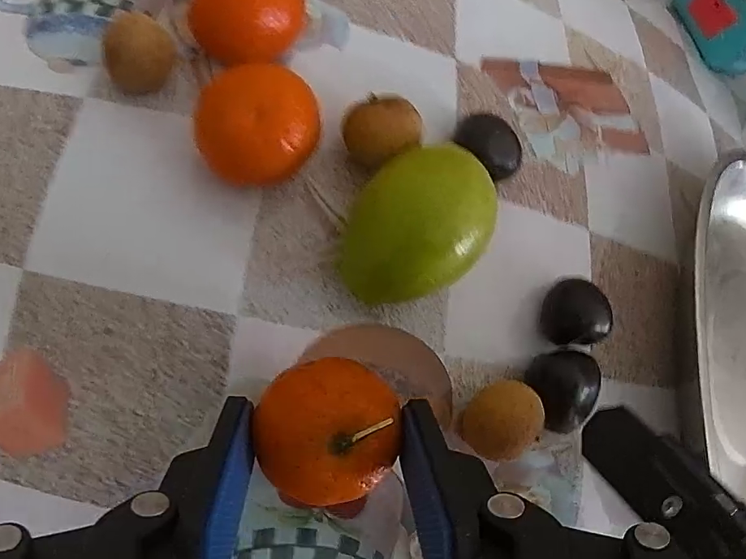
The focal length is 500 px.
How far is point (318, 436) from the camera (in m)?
0.108
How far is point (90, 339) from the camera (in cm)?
12.9
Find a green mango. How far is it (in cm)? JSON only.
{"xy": [419, 224], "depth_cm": 12.9}
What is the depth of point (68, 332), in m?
0.128
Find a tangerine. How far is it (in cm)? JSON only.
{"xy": [327, 431], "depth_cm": 10.8}
